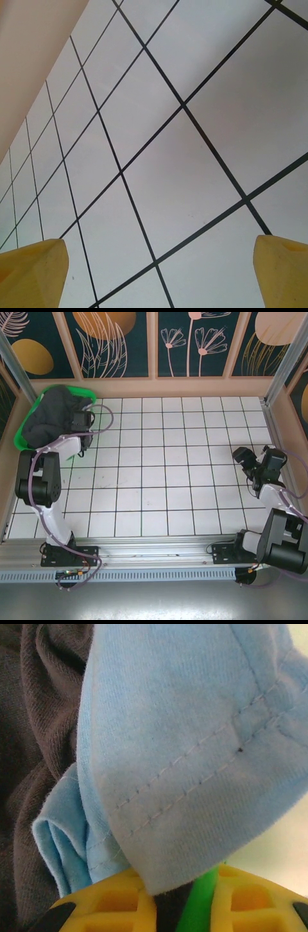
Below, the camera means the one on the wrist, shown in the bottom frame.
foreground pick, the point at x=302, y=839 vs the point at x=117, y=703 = The point at x=117, y=703.
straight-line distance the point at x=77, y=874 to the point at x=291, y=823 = 11.5 centimetres.
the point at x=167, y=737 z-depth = 7.0 centimetres.
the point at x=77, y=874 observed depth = 9.2 centimetres.
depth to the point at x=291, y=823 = 14.1 centimetres.
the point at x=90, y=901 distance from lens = 6.7 centimetres.
